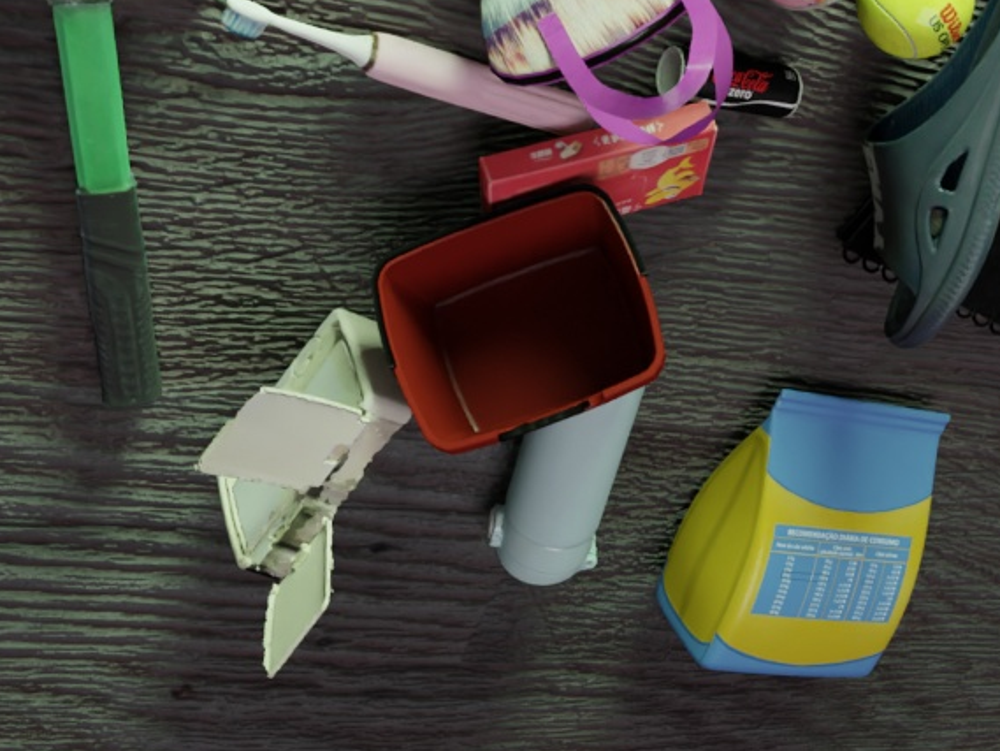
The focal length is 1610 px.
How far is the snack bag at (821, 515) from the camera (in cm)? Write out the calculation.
Opposite edges: (821, 393), (769, 674)
Real size parallel to the image plane ≈ 20.5 cm
Apparent size = sqrt((821 - 769)^2 + (674 - 393)^2) = 286 px
Distance from the camera = focal length * real size / apparent size = 1610 * 20.5 / 286 = 115.4 cm
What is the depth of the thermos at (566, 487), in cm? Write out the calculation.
Opposite edges: (643, 389), (511, 576)
Real size parallel to the image plane ≈ 14.9 cm
Apparent size = sqrt((643 - 511)^2 + (576 - 389)^2) = 229 px
Distance from the camera = focal length * real size / apparent size = 1610 * 14.9 / 229 = 104.8 cm
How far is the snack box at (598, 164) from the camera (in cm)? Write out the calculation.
Opposite edges: (483, 202), (716, 142)
Real size parallel to the image plane ≈ 13.7 cm
Apparent size = sqrt((716 - 483)^2 + (202 - 142)^2) = 241 px
Distance from the camera = focal length * real size / apparent size = 1610 * 13.7 / 241 = 91.5 cm
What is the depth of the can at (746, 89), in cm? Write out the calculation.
Opposite edges: (658, 64), (802, 95)
Real size parallel to the image plane ≈ 8.5 cm
Apparent size = sqrt((802 - 658)^2 + (95 - 64)^2) = 147 px
Distance from the camera = focal length * real size / apparent size = 1610 * 8.5 / 147 = 93.1 cm
